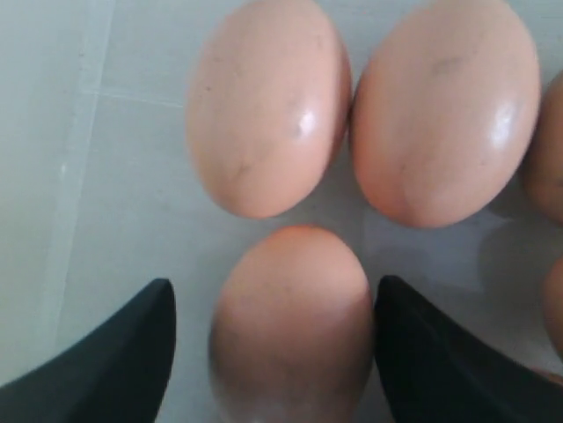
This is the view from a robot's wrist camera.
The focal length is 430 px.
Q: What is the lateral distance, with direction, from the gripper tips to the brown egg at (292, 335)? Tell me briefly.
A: Probably 0.3 centimeters to the right.
